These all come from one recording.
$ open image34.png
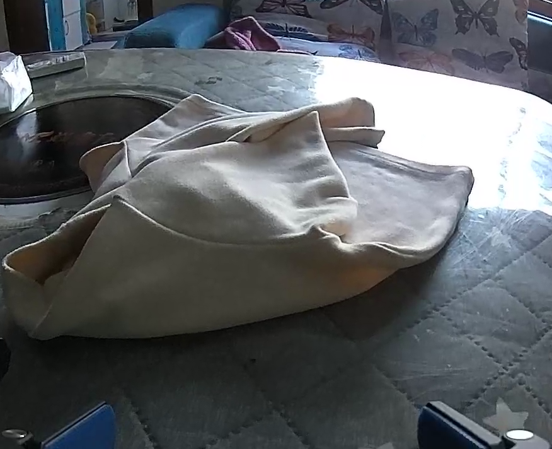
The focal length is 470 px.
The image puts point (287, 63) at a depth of 65 cm.
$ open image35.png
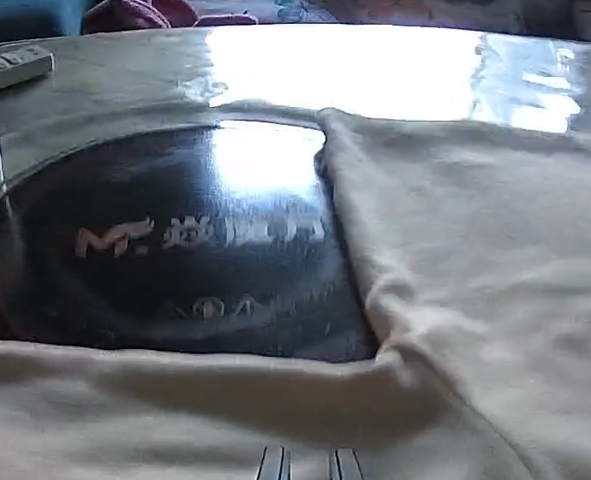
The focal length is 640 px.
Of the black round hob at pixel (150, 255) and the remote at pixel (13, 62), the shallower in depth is the black round hob.
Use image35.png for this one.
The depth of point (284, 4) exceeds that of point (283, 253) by 135 cm.
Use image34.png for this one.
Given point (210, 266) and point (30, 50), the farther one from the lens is point (30, 50).
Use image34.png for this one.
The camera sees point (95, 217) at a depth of 24 cm.
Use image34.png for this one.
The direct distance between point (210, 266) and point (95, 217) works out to 7 cm.
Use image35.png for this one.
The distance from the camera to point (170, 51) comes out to 51 cm.
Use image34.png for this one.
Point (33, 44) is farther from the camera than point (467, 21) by 57 cm.
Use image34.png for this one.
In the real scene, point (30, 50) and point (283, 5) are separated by 149 cm, point to point.
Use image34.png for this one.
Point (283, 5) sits 179 cm from the camera.
